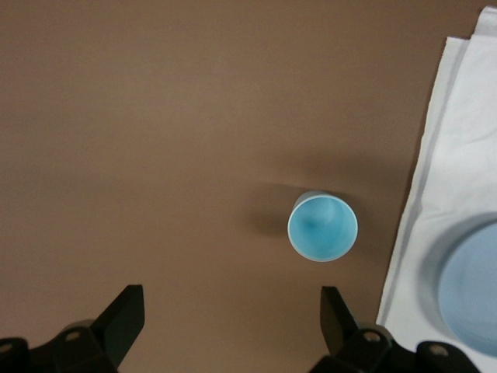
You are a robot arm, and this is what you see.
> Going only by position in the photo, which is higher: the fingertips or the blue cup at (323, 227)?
the blue cup at (323, 227)
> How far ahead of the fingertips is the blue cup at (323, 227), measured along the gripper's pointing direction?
roughly 24.6 cm
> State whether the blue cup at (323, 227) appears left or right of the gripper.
right
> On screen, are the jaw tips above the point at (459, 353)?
yes
